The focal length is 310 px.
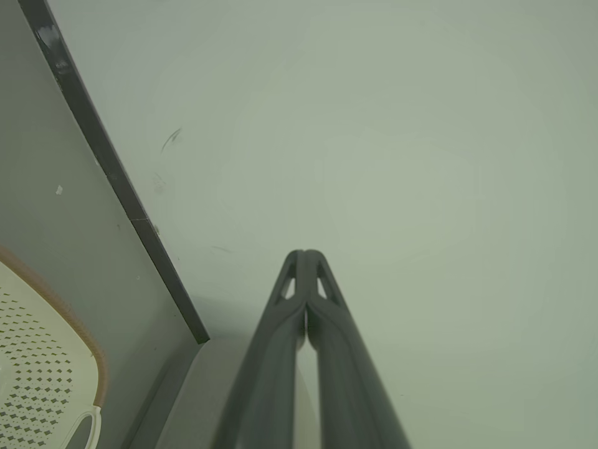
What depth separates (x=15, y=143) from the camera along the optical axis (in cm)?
42.2

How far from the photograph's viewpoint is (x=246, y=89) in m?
0.480

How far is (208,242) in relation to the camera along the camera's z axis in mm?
677

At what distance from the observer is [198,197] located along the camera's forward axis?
24.11 inches

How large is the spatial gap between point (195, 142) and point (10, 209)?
28.0 cm

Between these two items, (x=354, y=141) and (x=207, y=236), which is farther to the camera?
(x=207, y=236)

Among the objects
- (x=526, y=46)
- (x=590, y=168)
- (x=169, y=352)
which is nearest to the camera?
(x=526, y=46)

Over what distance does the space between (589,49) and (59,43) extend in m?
0.795

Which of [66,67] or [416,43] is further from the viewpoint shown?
[66,67]

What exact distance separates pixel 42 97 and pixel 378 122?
52.9 cm

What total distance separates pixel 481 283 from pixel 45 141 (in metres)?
0.844

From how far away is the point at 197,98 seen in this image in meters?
0.499

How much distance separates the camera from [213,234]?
26.02 inches

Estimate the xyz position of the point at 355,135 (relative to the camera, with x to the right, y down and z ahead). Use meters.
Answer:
(0.095, -0.149, 0.498)

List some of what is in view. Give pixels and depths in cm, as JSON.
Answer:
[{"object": "basket", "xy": [5, 349], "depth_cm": 35.9}]

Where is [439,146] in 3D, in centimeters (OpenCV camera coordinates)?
(23.3, -13.0, 49.0)

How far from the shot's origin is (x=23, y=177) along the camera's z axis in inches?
17.15

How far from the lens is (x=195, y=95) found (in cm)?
49.7
